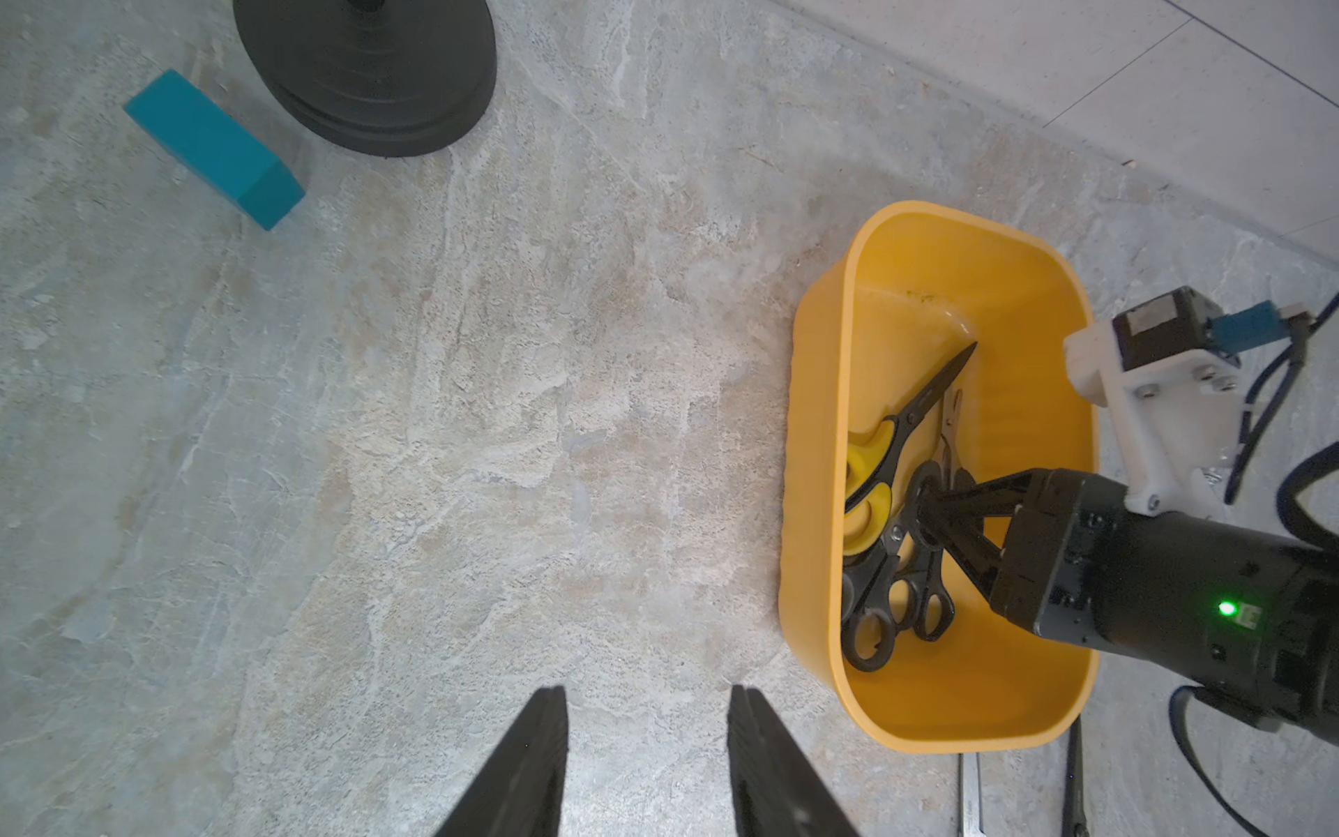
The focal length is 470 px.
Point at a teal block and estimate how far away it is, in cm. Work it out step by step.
Position in the image: (213, 148)
Endpoints: (195, 173), (238, 122)
Span in pixels = sqrt((238 - 195)^2 + (173 - 122)^2) = 67 px
Real span: about 2.5 cm
Depth = focal length * real span / span in pixels = 470 * 2.5 / 67 = 17.5 cm
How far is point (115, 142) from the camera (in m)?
0.197
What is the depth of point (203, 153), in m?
0.186
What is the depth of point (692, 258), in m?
0.263
